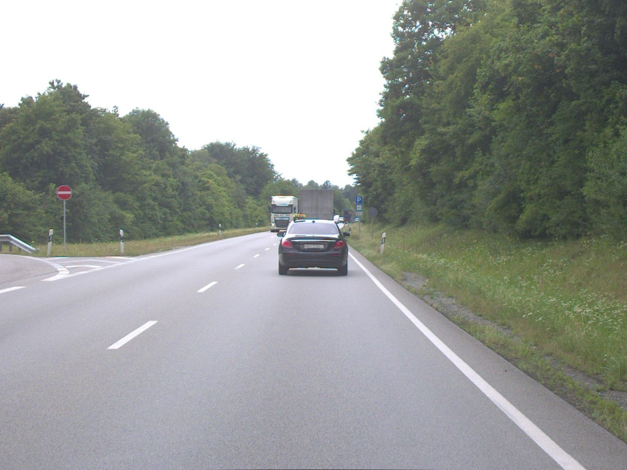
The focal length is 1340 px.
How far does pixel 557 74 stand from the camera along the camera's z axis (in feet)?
118

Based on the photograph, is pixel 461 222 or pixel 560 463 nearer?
pixel 560 463

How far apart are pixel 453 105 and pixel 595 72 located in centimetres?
2628

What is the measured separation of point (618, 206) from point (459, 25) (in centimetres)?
3547

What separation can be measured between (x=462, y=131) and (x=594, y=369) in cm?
3936

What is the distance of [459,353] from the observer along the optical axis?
14.5 m

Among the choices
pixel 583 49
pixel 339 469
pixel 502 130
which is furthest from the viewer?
pixel 502 130

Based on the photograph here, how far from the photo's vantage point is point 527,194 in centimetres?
4210

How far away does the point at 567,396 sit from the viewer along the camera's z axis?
11.0m

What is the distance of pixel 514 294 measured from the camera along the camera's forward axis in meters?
23.7

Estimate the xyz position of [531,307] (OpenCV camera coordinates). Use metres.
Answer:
(3.36, 1.12, 20.74)

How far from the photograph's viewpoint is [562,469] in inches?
308

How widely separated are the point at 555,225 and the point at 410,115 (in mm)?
31040

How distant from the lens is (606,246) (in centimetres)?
3086

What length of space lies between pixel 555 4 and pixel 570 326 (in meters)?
24.1

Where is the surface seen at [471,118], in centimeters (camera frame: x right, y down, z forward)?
(622, -457, 5291)

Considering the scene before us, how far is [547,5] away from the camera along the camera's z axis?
41.7m

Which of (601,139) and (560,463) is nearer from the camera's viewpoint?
(560,463)

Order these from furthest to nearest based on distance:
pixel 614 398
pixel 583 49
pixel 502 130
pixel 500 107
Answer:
pixel 502 130, pixel 500 107, pixel 583 49, pixel 614 398

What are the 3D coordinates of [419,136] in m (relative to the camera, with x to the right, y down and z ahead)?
(5.53, -5.10, 70.16)

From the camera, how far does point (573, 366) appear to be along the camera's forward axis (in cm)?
1361

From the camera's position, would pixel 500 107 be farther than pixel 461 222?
No

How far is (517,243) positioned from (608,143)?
1176 cm
